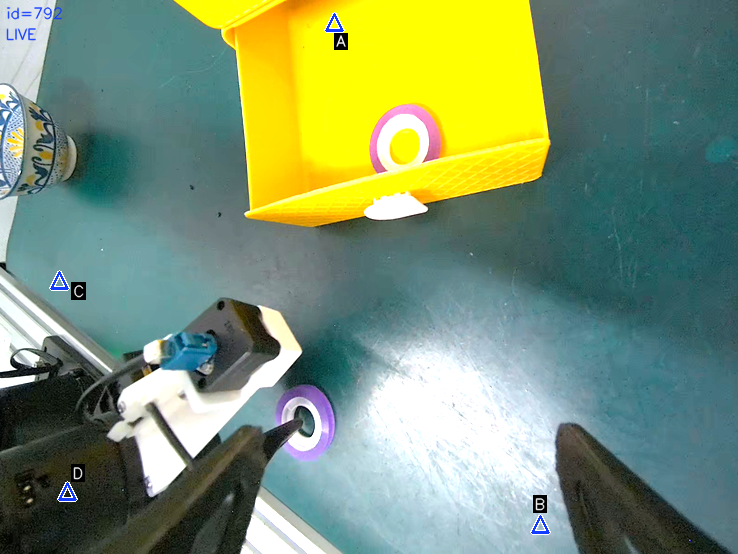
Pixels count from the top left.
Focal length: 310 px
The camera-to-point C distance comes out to 44 cm.
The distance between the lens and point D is 15 cm.
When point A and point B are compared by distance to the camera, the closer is point B.
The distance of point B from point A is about 38 cm.
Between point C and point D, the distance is 39 cm.
